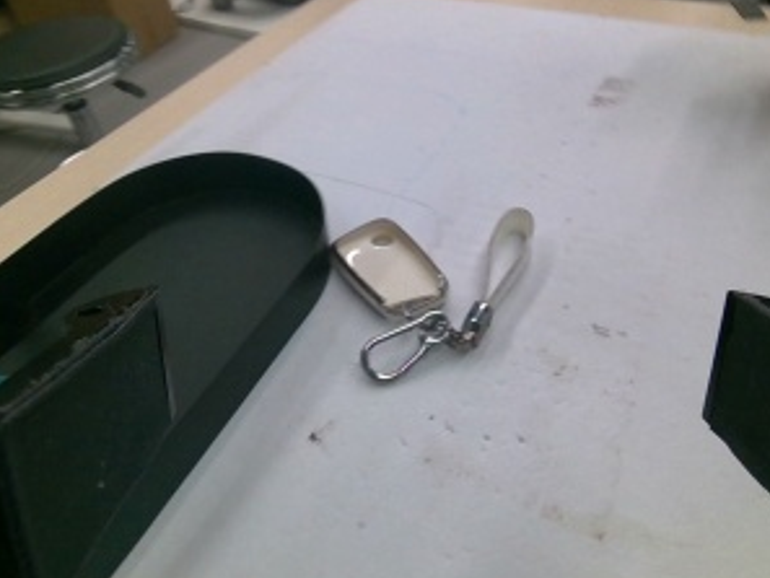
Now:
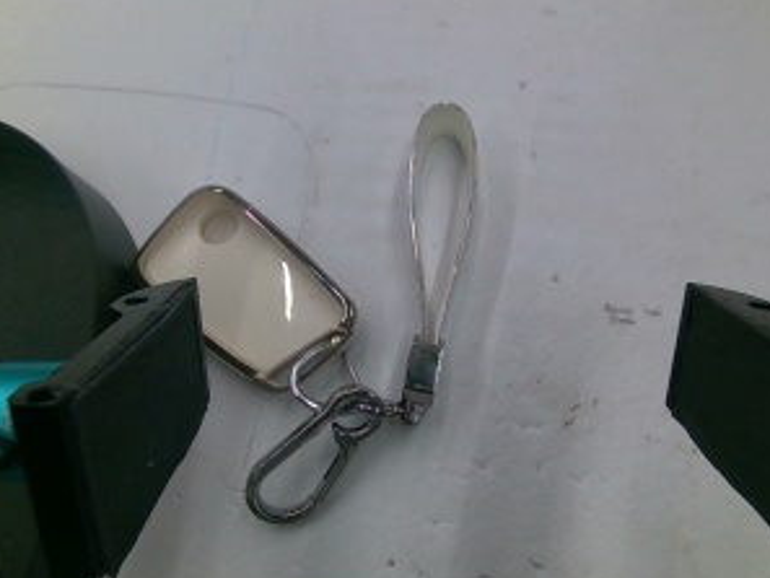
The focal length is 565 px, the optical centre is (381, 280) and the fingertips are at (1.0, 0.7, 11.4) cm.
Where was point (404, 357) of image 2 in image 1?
[469, 311]
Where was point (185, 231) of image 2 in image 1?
[363, 238]
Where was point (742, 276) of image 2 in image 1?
[682, 328]
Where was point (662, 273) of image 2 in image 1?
[631, 317]
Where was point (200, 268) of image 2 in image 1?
[368, 253]
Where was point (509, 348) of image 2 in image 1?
[530, 332]
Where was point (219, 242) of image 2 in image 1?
[380, 246]
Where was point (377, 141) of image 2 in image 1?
[478, 228]
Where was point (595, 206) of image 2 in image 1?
[597, 278]
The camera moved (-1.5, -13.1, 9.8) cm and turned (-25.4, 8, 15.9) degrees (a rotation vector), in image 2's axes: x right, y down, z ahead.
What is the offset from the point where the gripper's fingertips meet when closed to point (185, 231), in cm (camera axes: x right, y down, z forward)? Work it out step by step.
Match in image 1: (363, 238)
Lens distortion: small
With the camera's turn undone = (363, 238) rotated by (25.4, -8, -15.9) degrees = (223, -21)
Disparity in y = -21 − 231 = -252 px
Pixels from centre = -21 − 280 = -301 px
Depth = (focal length × move down − pixels from centre × move ahead) ÷ disparity = (565 × (-13.1) − (-301) × 9.8) ÷ (-252) = (-7401.5 − (-2949.8)) ÷ (-252) = -4451.7 ÷ (-252) = 17.7 cm
Right of the camera = (x − centre x) × depth ÷ focal length = (185 − 381) × 17.7 ÷ 565 = -6.1 cm
Down from the camera = (y − centre y) × depth ÷ focal length = (231 − 280) × 17.7 ÷ 565 = -1.5 cm
From the fingertips = (right, down, depth) − fingertips = (-6.1, -1.5, 17.7) − (1.0, 0.7, 11.4) = (-7.1, -2.2, 6.3) cm
Between the fingers? no
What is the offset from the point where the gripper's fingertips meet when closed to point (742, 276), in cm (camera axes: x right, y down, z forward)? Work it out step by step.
Match in image 1: (682, 328)
Lens distortion: small
With the camera's turn undone = (682, 328) rotated by (25.4, -8, -15.9) degrees = (576, -3)
Disparity in y = -3 − 276 = -279 px
Pixels from centre = -3 − 280 = -283 px
Depth = (focal length × move down − pixels from centre × move ahead) ÷ disparity = (565 × (-13.1) − (-283) × 9.8) ÷ (-279) = (-7401.5 − (-2773.4)) ÷ (-279) = -4628.1 ÷ (-279) = 16.6 cm
Right of the camera = (x − centre x) × depth ÷ focal length = (742 − 381) × 16.6 ÷ 565 = 10.6 cm
Down from the camera = (y − centre y) × depth ÷ focal length = (276 − 280) × 16.6 ÷ 565 = -0.1 cm
From the fingertips = (right, down, depth) − fingertips = (10.6, -0.1, 16.6) − (1.0, 0.7, 11.4) = (9.6, -0.8, 5.2) cm
Between the fingers? no
